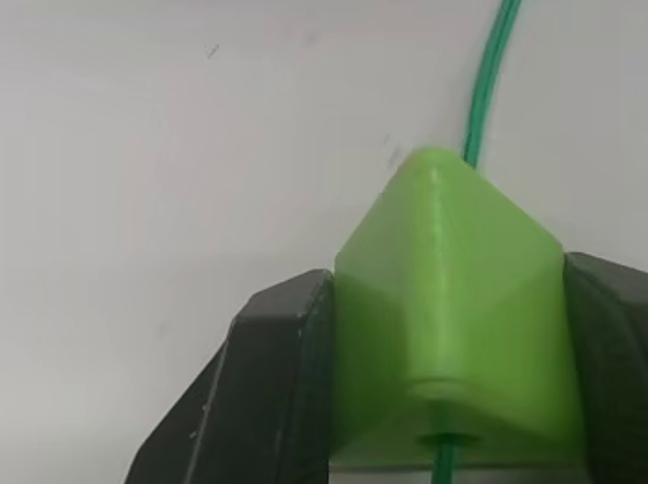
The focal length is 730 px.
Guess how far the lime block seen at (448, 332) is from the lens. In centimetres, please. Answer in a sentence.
In this image, the depth of the lime block seen at (448, 332) is roughly 7.3 cm.
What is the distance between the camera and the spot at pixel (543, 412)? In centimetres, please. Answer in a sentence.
The z-distance from the camera to the spot at pixel (543, 412) is 7.7 cm.
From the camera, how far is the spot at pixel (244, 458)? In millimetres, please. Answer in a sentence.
The camera is separated from the spot at pixel (244, 458) by 62 mm.
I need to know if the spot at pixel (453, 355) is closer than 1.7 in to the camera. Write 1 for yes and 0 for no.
0
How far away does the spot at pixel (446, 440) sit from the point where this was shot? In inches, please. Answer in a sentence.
Along the camera's viewing axis, the spot at pixel (446, 440) is 3.3 in out.
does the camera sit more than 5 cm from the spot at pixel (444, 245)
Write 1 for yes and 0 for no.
1
